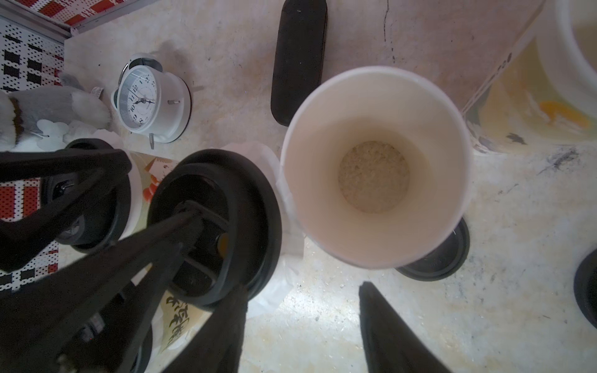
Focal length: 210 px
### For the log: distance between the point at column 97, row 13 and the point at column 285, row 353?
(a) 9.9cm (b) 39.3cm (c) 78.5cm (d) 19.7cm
(c)

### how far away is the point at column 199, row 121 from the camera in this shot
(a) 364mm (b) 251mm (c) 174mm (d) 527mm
(a)

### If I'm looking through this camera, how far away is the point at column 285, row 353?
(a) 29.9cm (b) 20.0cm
(a)

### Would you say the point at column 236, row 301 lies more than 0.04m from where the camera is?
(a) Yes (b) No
(a)

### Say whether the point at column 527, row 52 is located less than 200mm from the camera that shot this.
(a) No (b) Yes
(b)

